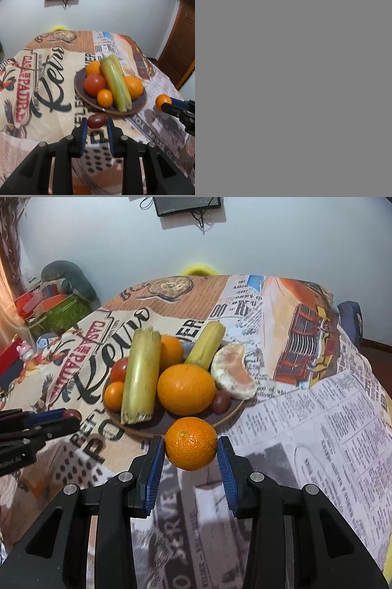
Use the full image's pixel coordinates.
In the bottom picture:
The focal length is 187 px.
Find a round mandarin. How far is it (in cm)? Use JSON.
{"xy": [190, 447], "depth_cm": 11.1}
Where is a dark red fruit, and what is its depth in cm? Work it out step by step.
Pixel: (222, 401)
Endpoints: (216, 413), (227, 392)
Size in pixels = √((227 − 216)² + (413 − 392)²) = 24 px
True size ≈ 2.6 cm
Distance from the camera = focal length × true size ÷ size in pixels = 187 × 2.6 ÷ 24 = 20.3 cm
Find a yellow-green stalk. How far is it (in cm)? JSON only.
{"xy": [206, 343], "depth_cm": 25.3}
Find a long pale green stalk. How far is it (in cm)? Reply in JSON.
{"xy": [141, 375], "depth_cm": 18.8}
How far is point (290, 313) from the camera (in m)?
0.308
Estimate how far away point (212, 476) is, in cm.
16.6
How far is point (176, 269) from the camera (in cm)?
106.6
